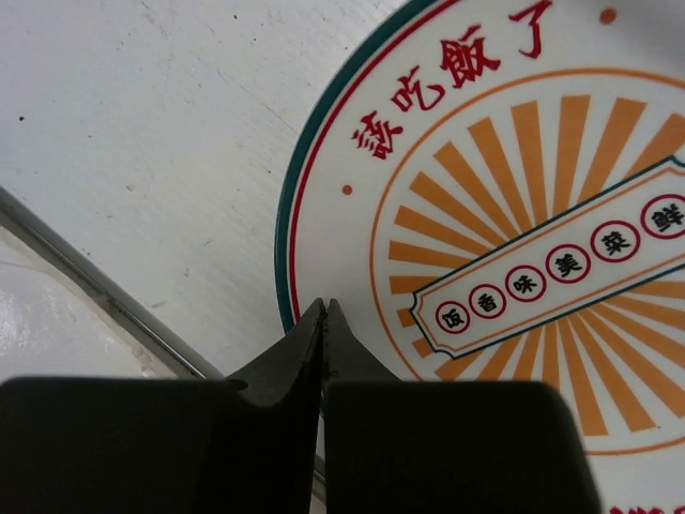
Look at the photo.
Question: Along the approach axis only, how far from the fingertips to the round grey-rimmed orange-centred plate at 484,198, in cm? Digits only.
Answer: 1.6

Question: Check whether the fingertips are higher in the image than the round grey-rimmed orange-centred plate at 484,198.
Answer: No

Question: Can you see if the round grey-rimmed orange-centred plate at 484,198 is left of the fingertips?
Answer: No

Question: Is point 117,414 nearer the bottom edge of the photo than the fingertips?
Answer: Yes

